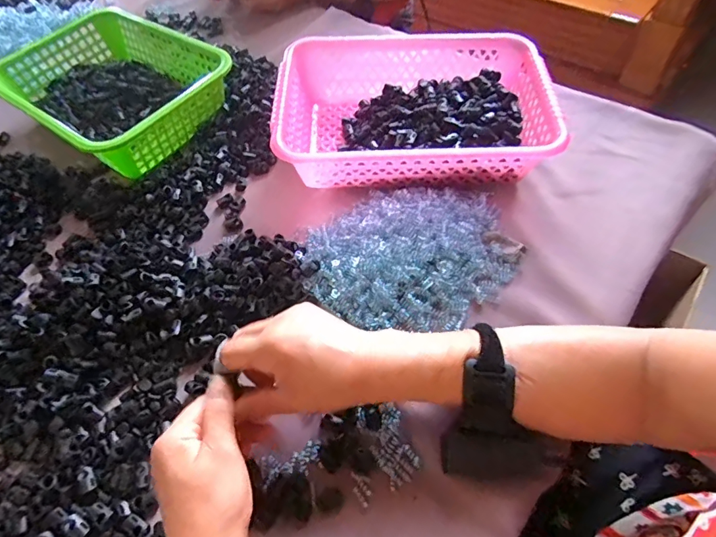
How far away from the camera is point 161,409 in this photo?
0.390 metres

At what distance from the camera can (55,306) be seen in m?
0.424

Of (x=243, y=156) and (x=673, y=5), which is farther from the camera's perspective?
(x=673, y=5)

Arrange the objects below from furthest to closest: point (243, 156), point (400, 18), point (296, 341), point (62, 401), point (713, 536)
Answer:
point (400, 18) → point (243, 156) → point (62, 401) → point (296, 341) → point (713, 536)

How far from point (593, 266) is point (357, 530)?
0.334m

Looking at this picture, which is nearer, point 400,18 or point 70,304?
point 70,304

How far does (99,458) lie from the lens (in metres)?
0.367

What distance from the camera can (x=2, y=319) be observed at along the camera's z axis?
1.459ft

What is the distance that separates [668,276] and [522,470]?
62.7cm

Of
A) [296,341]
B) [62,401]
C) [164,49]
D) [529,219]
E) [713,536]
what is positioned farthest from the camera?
[164,49]

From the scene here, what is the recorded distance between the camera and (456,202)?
0.496 metres

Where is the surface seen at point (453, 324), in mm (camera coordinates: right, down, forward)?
(90, 53, 426)

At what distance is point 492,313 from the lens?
43.2 cm

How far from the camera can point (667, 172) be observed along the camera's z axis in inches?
20.59

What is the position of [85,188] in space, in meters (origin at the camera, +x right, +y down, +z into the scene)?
(-0.343, -0.100, 0.560)

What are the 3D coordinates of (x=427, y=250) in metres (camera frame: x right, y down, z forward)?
(0.069, -0.018, 0.449)

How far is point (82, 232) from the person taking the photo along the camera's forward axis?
0.524 m

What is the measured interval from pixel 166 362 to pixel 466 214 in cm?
33.5

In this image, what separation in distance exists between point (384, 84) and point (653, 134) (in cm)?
34.3

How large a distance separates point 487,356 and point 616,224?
0.270 m

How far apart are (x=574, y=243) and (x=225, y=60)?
0.485m

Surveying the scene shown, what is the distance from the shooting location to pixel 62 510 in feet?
1.125

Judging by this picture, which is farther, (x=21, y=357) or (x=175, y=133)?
(x=175, y=133)
